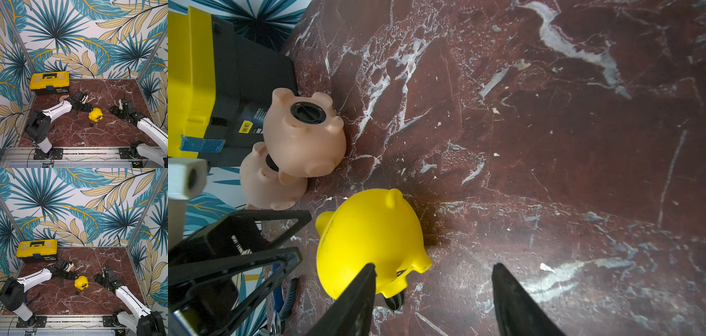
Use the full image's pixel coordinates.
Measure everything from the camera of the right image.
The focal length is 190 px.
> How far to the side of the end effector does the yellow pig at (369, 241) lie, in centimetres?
left by 5.6 cm
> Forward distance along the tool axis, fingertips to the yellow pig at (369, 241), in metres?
around 0.058 m
